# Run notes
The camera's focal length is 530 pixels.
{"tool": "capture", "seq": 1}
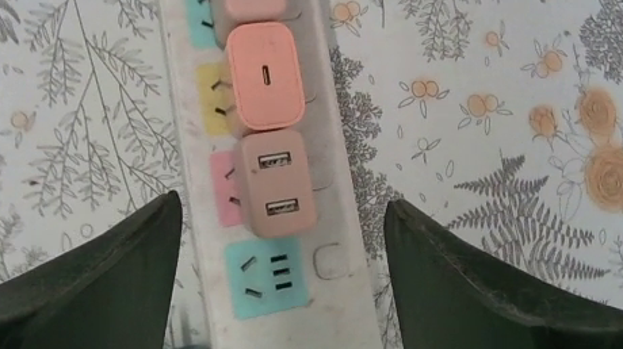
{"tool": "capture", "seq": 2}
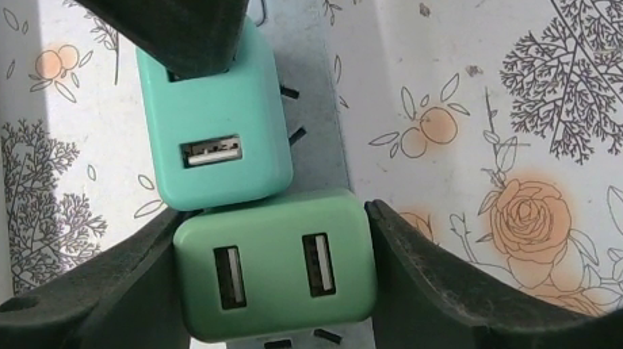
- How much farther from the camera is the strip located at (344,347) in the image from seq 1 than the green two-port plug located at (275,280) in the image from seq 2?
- 141 mm
